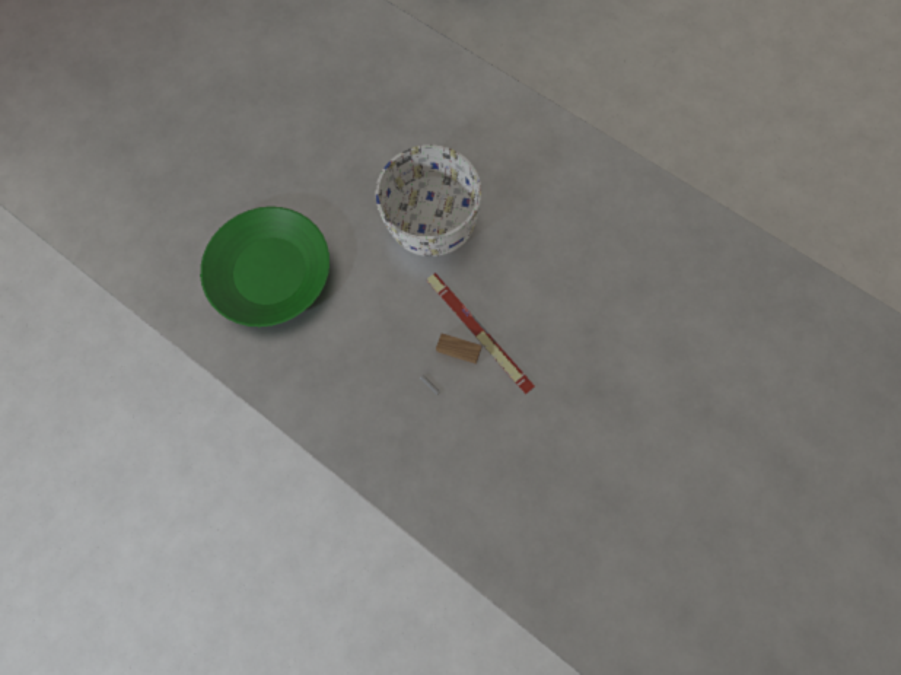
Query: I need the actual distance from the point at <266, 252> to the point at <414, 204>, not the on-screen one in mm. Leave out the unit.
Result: 214
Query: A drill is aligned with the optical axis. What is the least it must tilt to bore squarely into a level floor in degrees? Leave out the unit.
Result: 17
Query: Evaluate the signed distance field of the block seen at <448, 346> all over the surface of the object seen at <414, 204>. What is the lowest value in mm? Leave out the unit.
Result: 111
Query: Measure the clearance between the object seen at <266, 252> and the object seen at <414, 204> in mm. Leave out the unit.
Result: 82
